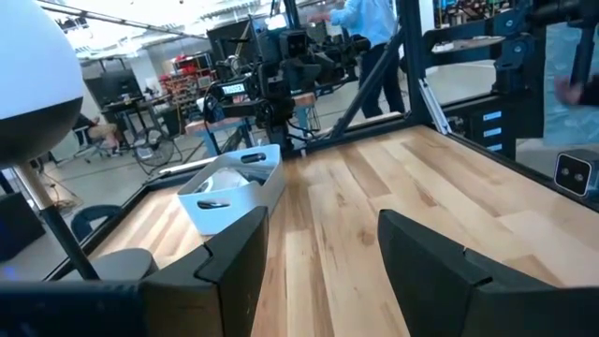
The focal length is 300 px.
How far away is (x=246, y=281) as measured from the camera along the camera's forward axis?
3.11 inches

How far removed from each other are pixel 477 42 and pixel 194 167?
868 millimetres

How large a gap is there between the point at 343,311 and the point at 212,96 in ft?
2.302

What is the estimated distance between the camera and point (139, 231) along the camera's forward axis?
62.9cm

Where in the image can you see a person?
(369, 19)

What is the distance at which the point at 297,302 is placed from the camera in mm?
343

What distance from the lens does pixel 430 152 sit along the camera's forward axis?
25.55 inches

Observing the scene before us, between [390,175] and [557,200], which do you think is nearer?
[557,200]

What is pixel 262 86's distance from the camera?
0.673 m

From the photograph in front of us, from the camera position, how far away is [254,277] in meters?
0.087

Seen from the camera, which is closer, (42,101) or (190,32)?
(42,101)

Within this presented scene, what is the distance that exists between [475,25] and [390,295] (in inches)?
29.87

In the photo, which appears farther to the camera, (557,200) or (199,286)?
(557,200)

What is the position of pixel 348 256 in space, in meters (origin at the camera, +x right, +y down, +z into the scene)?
(0.061, 0.111, 0.394)

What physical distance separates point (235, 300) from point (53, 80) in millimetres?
382

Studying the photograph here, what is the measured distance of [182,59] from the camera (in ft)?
13.479

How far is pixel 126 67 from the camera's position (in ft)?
13.406

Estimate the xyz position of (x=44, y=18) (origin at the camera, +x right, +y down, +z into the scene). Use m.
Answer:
(-0.281, -0.168, 0.328)
